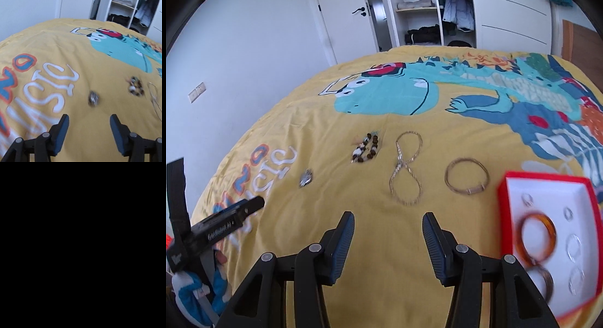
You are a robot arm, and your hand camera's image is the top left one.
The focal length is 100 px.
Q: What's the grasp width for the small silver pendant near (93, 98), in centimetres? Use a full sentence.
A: The span of the small silver pendant near (93, 98) from edge to edge is 2.5 cm.
